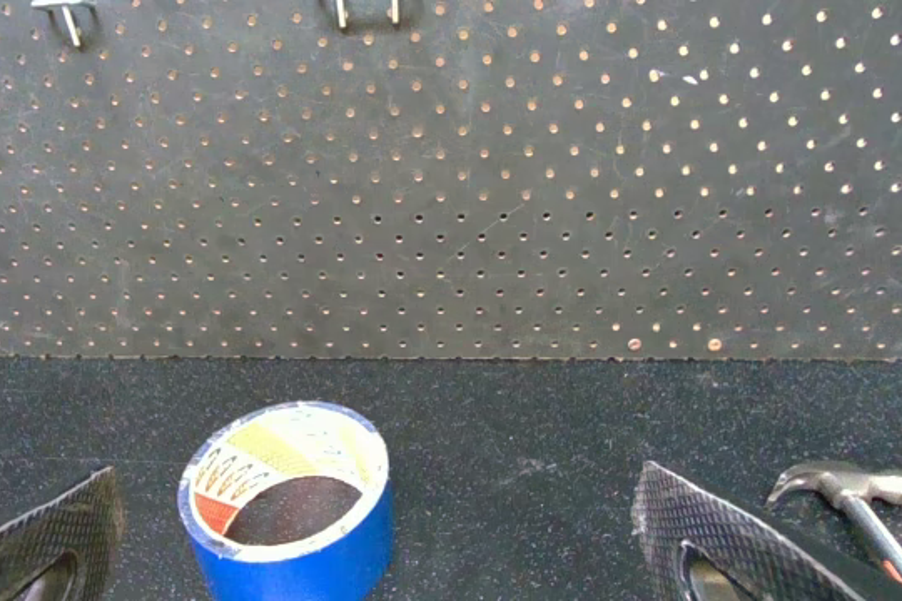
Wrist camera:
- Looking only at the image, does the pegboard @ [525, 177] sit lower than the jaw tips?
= no
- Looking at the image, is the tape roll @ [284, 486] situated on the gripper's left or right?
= left
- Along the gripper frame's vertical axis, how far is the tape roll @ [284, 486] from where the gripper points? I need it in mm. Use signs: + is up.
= -153
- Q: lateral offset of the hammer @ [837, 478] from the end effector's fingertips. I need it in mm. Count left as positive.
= -221
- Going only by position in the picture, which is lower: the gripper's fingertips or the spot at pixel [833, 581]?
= the spot at pixel [833, 581]
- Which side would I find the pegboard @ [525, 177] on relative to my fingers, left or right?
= right
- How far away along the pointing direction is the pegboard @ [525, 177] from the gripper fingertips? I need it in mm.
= 244
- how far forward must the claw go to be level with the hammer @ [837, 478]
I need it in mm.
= 125
